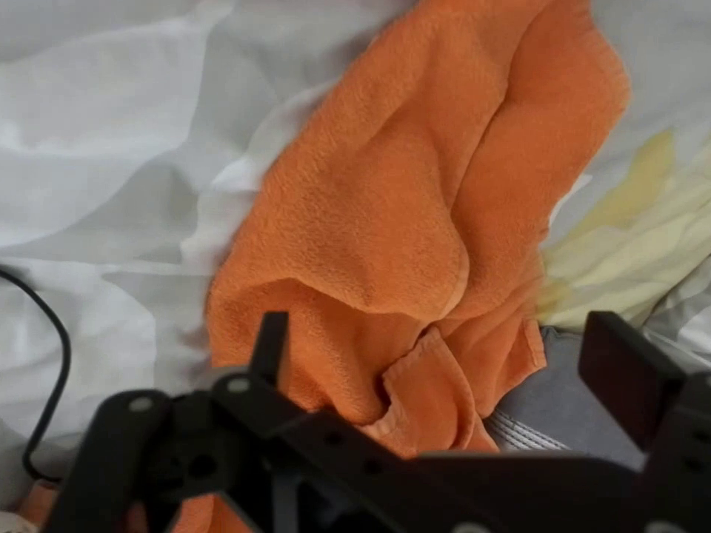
Hey, which is nearer the camera, the rumpled orange cloth towel at column 383, row 203 or the spot at pixel column 168, row 121? Answer in JSON.
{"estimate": "spot at pixel column 168, row 121"}
Hey, which is nearer the camera, the spot at pixel column 21, row 471 or the spot at pixel column 225, row 460? Answer in JSON.
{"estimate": "spot at pixel column 225, row 460"}
Hey, which is nearer the camera, the spot at pixel column 683, row 414 or the spot at pixel column 494, row 44? Answer in JSON.
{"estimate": "spot at pixel column 683, row 414"}
In this picture, how far from the camera is the spot at pixel column 413, row 144 in meters? Answer in JSON.
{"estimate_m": 0.279}
